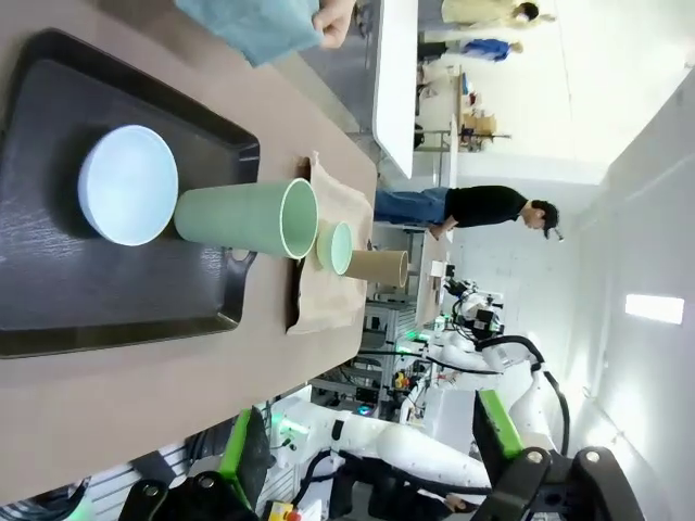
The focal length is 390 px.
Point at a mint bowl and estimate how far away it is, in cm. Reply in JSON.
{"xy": [335, 248], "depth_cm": 84.3}
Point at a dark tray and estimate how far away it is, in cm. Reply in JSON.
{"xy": [43, 293], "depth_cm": 30.1}
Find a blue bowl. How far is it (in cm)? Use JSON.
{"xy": [128, 185], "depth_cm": 35.4}
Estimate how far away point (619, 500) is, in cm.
6.9
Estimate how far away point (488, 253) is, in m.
4.923
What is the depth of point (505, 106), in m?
3.924
